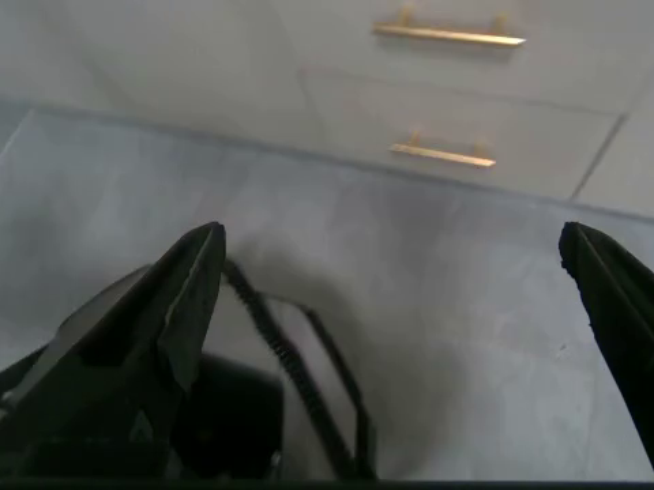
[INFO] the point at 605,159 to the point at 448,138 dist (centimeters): 22.5
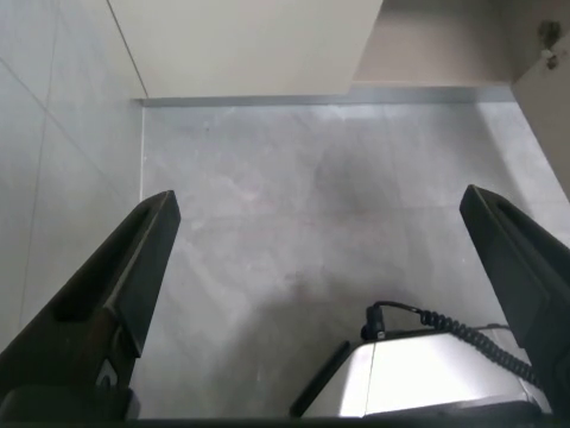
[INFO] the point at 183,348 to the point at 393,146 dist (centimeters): 62.1
